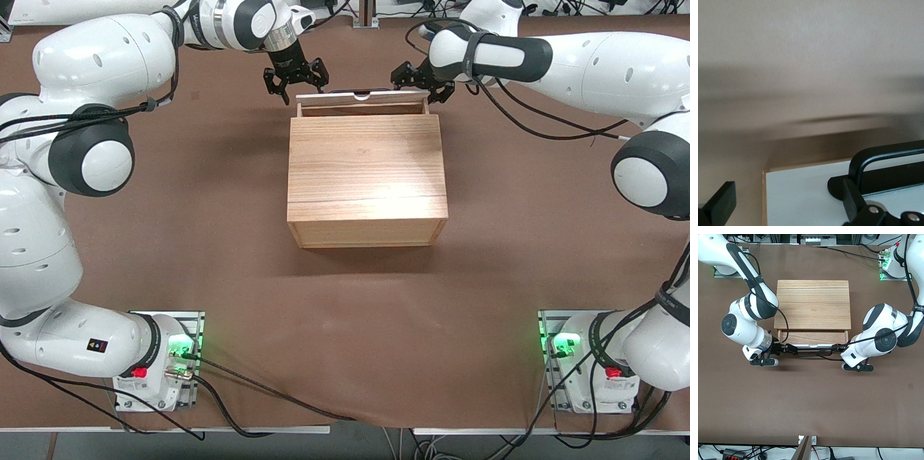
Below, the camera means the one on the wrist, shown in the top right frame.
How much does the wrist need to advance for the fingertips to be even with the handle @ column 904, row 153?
Approx. 3.2 centimeters.
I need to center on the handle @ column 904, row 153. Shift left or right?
Right for the handle @ column 904, row 153.
